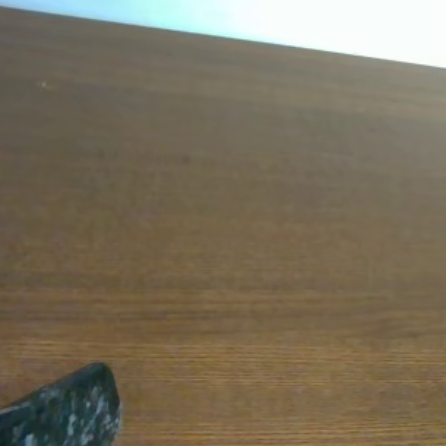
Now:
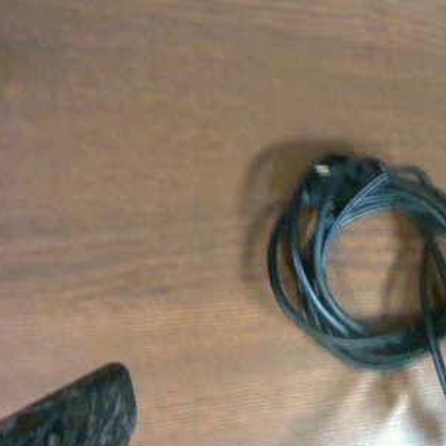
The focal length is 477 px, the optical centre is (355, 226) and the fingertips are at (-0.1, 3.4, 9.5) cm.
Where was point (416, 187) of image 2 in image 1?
out of view
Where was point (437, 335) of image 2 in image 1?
out of view
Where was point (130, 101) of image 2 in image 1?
[363, 215]
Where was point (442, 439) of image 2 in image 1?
out of view
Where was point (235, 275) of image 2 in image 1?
out of view
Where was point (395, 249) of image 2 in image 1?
out of view
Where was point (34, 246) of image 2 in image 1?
[309, 297]
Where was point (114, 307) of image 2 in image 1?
[374, 346]
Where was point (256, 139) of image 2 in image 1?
out of view
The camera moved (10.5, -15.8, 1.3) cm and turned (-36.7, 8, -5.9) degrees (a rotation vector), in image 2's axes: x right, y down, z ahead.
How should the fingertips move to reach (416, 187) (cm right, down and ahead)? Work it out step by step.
In image 1: out of view, so can't triangulate
Estimated depth: about 30.6 cm
Right of the camera = (x - centre x) * depth / focal length = (416 - 355) * 30.6 / 477 = 3.9 cm
Down from the camera = (y - centre y) * depth / focal length = (187 - 226) * 30.6 / 477 = -2.5 cm
Offset = (right, down, depth) - fingertips = (3.9, -2.5, 30.6) - (-0.1, 3.4, 9.5) = (4.0, -5.9, 21.1) cm
Between the fingers? no
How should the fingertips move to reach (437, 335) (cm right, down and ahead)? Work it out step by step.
In image 1: out of view, so can't triangulate
Estimated depth: about 30.4 cm
Right of the camera = (x - centre x) * depth / focal length = (437 - 355) * 30.4 / 477 = 5.2 cm
Down from the camera = (y - centre y) * depth / focal length = (335 - 226) * 30.4 / 477 = 6.9 cm
Offset = (right, down, depth) - fingertips = (5.2, 6.9, 30.4) - (-0.1, 3.4, 9.5) = (5.3, 3.5, 20.9) cm
Between the fingers? no
